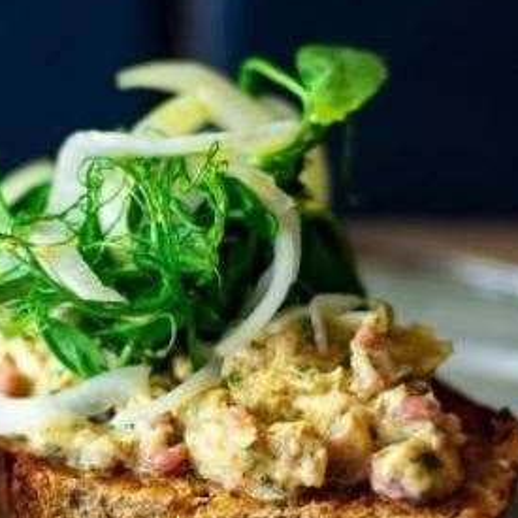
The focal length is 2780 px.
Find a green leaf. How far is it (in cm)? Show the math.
Location: (338, 80)
Opposite edges: (306, 91), (385, 66)
Apparent span = sqrt((385 - 306)^2 + (91 - 66)^2) = 83 px
Real span: about 1.7 cm
Distance = focal length * real span / apparent span = 2780 * 1.7 / 83 = 56.9 cm
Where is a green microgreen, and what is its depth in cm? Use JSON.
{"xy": [142, 242], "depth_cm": 54.3}
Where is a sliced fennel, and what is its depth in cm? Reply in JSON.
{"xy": [29, 407], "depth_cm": 55.0}
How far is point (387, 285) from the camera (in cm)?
69.6
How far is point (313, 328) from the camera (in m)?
0.54
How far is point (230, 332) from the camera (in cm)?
54.1
